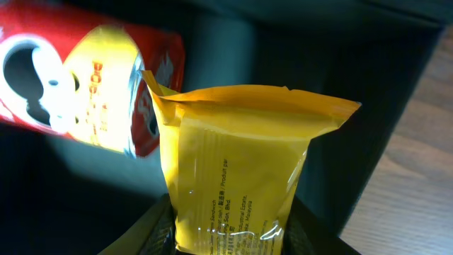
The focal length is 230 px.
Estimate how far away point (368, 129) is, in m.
0.088
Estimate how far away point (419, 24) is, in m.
0.068
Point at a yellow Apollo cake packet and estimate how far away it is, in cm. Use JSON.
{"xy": [238, 129], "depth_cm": 6.8}
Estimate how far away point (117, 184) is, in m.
0.182
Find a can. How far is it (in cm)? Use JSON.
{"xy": [76, 54], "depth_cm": 9.0}
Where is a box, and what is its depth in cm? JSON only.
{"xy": [345, 49], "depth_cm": 13.1}
